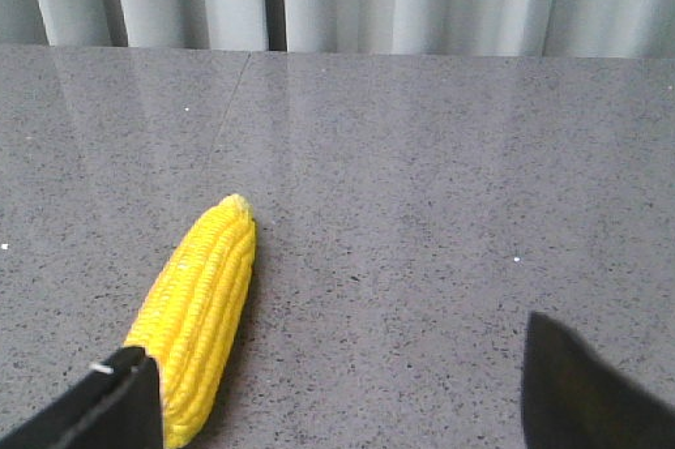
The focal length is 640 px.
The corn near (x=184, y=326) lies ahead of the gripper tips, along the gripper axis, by 17 centimeters.
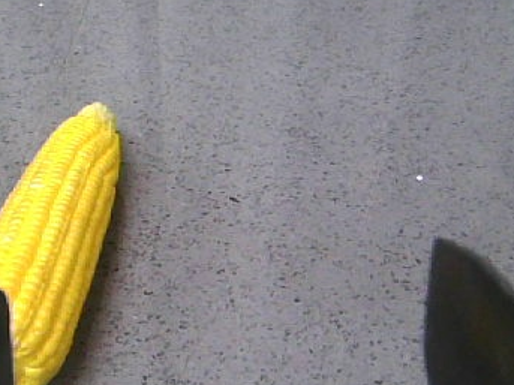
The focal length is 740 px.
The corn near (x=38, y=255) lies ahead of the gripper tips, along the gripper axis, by 17 centimeters.
